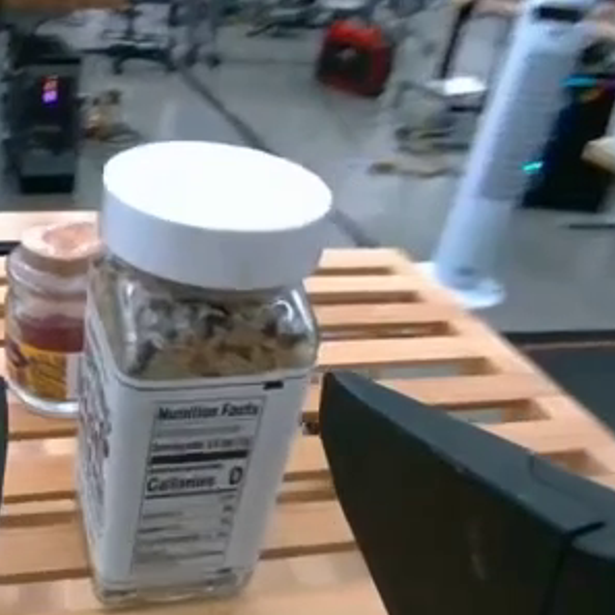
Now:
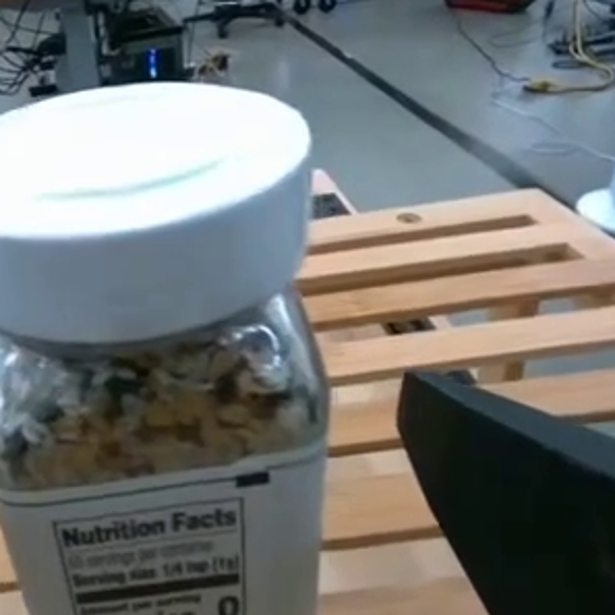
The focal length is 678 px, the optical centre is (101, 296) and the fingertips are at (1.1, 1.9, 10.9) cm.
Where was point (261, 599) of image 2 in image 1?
[256, 470]
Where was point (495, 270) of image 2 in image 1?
[364, 304]
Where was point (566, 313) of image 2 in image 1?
[410, 338]
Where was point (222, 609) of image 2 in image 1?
[231, 476]
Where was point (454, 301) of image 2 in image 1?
[336, 323]
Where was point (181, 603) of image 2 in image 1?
[209, 469]
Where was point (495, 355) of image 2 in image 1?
[365, 362]
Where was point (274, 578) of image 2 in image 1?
[265, 456]
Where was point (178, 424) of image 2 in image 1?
[241, 346]
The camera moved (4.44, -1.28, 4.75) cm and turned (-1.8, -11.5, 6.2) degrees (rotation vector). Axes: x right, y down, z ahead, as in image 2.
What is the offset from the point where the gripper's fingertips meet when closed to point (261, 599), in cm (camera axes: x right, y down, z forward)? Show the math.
Match in image 1: (256, 470)
Lens distortion: small
Without the rotation = (256, 470) rotated by (1.8, 11.5, -6.2) degrees = (425, 433)
Disparity in y = 433 − 599 = -166 px
Pixels from centre = 433 − 296 = 137 px
Depth = (focal length × move down − pixels from centre × move ahead) ÷ disparity = (678 × (-1.28) − 137 × 4.75) ÷ (-166) = (-867.84 − 650.75) ÷ (-166) = -1518.59 ÷ (-166) = 9.1 cm
Right of the camera = (x − centre x) × depth ÷ focal length = (261 − 101) × 9.1 ÷ 678 = 2.1 cm
Down from the camera = (y − centre y) × depth ÷ focal length = (599 − 296) × 9.1 ÷ 678 = 4.1 cm
Offset = (right, down, depth) − fingertips = (2.1, 4.1, 9.1) − (1.1, 1.9, 10.9) = (1.0, 2.2, -1.8) cm
Between the fingers? maybe
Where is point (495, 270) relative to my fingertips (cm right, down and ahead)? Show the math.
Match in image 1: (364, 304)
Lens distortion: small
Without the rotation = (364, 304) rotated by (1.8, 11.5, -6.2) degrees = (534, 243)
Disparity in x = 534 − 495 = 39 px
Pixels from centre = 534 − 101 = 433 px
Depth = (focal length × move right − pixels from centre × move ahead) ÷ disparity = (678 × 4.44 − 433 × 4.75) ÷ 39 = (3010.32 − 2056.75) ÷ 39 = 953.57 ÷ 39 = 24.5 cm
Right of the camera = (x − centre x) × depth ÷ focal length = (495 − 101) × 24.5 ÷ 678 = 14.2 cm
Down from the camera = (y − centre y) × depth ÷ focal length = (270 − 296) × 24.5 ÷ 678 = -0.9 cm
Offset = (right, down, depth) − fingertips = (14.2, -0.9, 24.5) − (1.1, 1.9, 10.9) = (13.1, -2.8, 13.6) cm
Between the fingers? no
